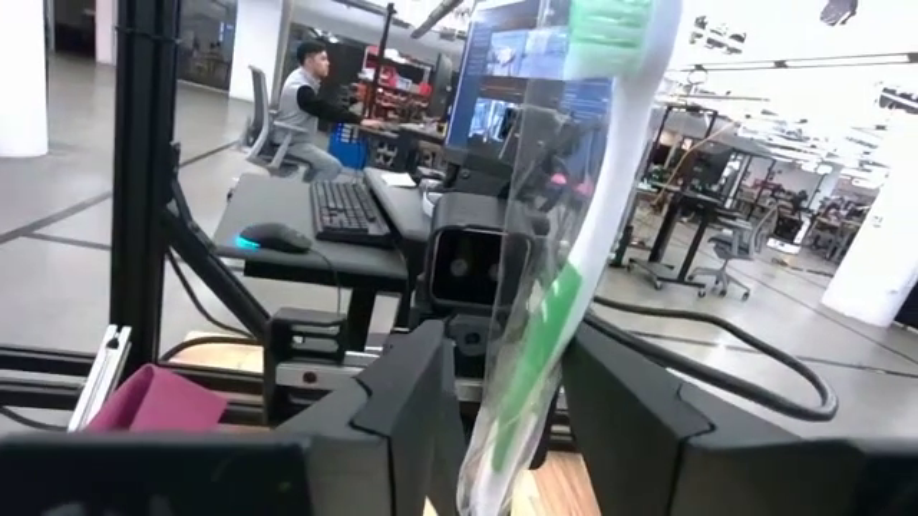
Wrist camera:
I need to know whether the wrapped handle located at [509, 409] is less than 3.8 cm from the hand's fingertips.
Yep
